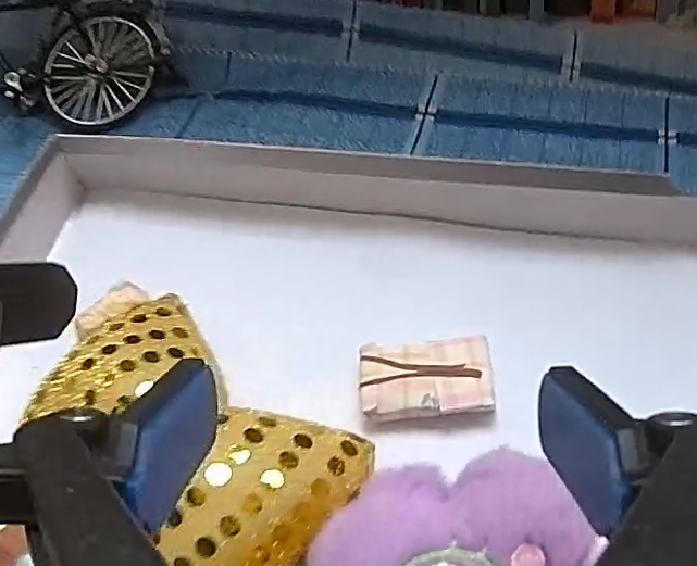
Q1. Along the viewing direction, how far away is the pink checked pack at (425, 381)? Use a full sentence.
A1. The range from the camera to the pink checked pack at (425, 381) is 26.4 cm.

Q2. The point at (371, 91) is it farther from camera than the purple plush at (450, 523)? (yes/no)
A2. Yes

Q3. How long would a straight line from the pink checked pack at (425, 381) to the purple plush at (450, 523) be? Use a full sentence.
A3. The estimated distance from the purple plush at (450, 523) to the pink checked pack at (425, 381) is 6.6 cm.

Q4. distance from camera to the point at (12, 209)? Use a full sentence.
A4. The point at (12, 209) is at a depth of 31.2 cm.

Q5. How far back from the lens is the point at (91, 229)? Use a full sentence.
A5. The point at (91, 229) appears at a camera distance of 33.7 cm.

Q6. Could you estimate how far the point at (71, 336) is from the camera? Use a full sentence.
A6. The camera sees the point at (71, 336) at a depth of 30.4 cm.

